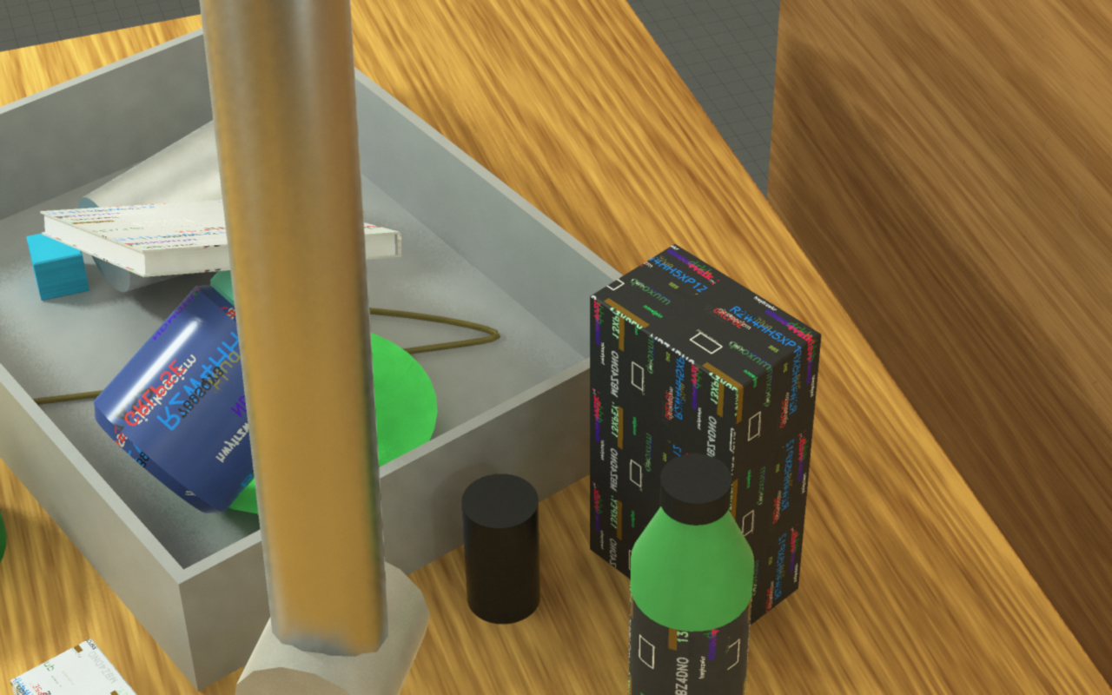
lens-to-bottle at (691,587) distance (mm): 917
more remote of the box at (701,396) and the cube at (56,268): cube
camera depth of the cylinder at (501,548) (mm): 1030
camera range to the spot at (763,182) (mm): 2496
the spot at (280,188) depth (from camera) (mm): 698
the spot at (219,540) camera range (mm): 1106
